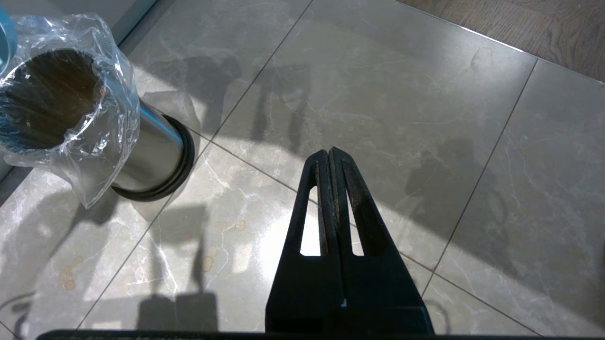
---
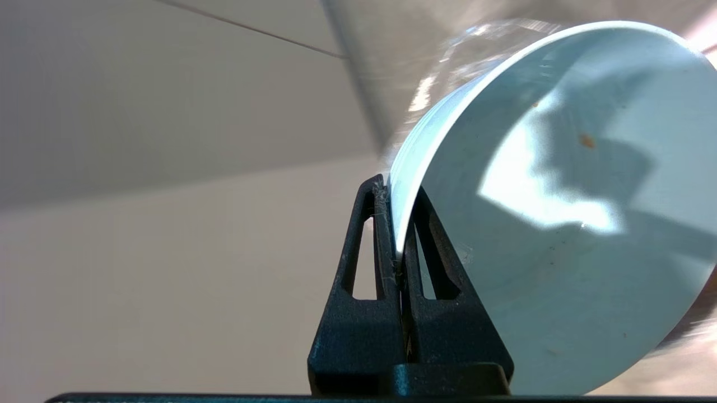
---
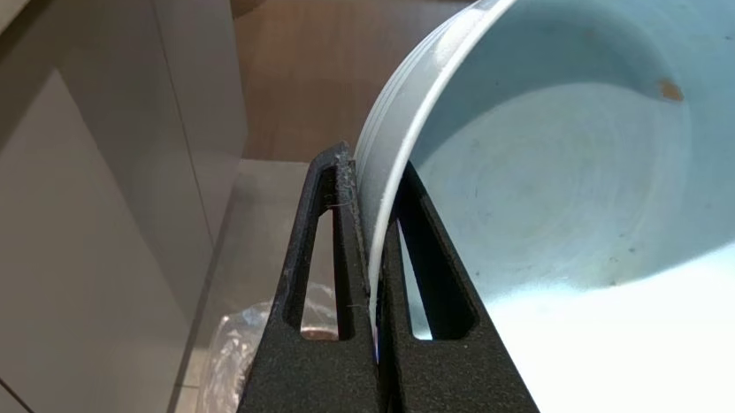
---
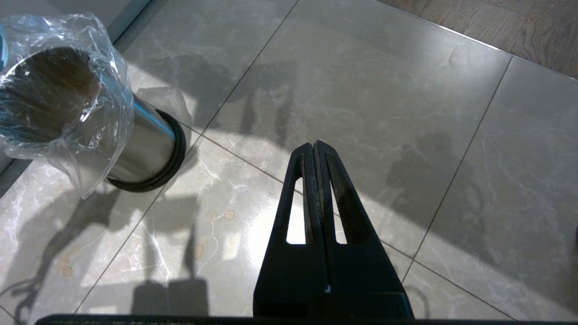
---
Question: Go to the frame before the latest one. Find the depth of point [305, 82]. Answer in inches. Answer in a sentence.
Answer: In camera coordinates, point [305, 82] has a depth of 63.2 inches.

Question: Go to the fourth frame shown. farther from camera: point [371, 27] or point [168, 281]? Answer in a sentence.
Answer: Measured from the camera, the farther of point [371, 27] and point [168, 281] is point [371, 27].

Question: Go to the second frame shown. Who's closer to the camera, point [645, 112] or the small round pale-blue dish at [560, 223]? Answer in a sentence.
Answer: In the depth comparison of point [645, 112] and the small round pale-blue dish at [560, 223], the closer one is point [645, 112].

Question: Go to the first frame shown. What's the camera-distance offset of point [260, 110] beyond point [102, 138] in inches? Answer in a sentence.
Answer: The offset in depth of point [260, 110] relative to point [102, 138] is 11.1 inches.

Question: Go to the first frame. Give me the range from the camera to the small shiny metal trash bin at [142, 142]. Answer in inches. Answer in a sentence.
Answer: The estimated depth of the small shiny metal trash bin at [142, 142] from the camera is 23.3 inches.

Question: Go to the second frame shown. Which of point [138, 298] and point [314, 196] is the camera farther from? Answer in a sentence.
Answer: Between point [138, 298] and point [314, 196], the more distant from the lens is point [314, 196].

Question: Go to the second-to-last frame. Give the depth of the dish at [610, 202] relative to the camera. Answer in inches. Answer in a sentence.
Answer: Relative to the camera, the dish at [610, 202] sits at a depth of 9.0 inches.

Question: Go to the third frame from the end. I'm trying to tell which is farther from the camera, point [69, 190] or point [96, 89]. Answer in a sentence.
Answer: Checking point [69, 190] against point [96, 89], the farther from the camera turns out to be point [96, 89].

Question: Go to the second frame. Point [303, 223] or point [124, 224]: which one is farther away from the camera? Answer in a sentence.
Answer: Out of point [303, 223] and point [124, 224], the one further from the camera is point [303, 223].

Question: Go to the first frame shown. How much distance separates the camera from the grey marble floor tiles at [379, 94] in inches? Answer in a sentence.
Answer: In camera coordinates, the grey marble floor tiles at [379, 94] have a depth of 29.5 inches.

